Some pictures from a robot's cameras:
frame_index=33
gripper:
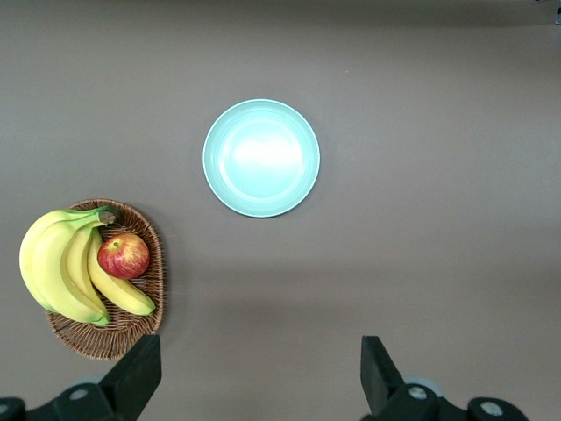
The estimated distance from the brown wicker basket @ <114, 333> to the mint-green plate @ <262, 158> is 40.8cm.
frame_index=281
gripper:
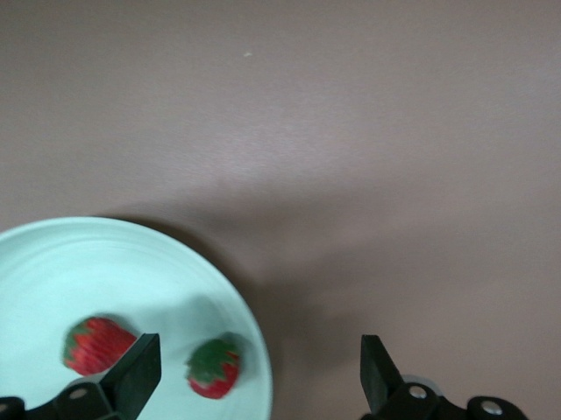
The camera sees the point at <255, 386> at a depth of 19.8cm.
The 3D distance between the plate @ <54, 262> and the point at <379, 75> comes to 21.9cm.
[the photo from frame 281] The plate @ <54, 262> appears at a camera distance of 19.1cm.
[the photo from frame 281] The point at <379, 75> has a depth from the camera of 20.4cm.
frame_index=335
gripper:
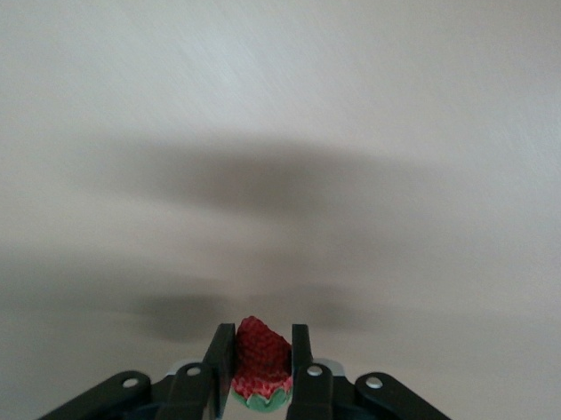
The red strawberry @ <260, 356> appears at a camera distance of 14.1cm.
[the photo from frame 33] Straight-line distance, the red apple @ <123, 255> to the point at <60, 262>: 8.8cm.
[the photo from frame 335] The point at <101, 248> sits 18.1cm from the camera.
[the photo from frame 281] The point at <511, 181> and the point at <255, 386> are 20.3cm apart.
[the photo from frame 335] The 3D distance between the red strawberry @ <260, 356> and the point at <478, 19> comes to 18.7cm.
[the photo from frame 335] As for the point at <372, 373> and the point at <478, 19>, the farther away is the point at <478, 19>.
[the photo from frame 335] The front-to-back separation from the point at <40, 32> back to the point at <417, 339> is 5.5cm.
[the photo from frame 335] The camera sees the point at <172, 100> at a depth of 16.5cm.
